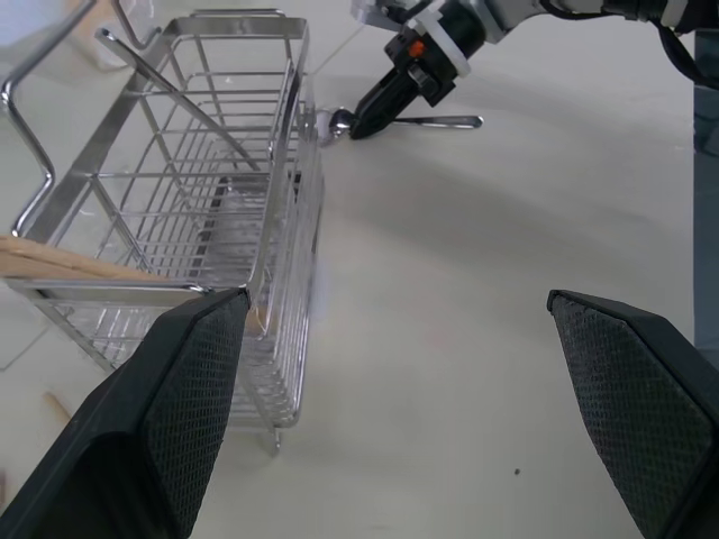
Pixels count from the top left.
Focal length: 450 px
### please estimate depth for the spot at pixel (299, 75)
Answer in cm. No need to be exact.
22 centimetres.

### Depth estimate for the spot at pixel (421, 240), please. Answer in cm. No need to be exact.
32 centimetres.

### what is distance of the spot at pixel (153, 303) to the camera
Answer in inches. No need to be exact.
6 inches.

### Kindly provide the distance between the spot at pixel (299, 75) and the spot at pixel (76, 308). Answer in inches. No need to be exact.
6 inches.

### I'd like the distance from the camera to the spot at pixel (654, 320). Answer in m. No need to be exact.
0.07 metres.

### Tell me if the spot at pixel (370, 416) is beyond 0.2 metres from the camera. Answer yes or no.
Yes.

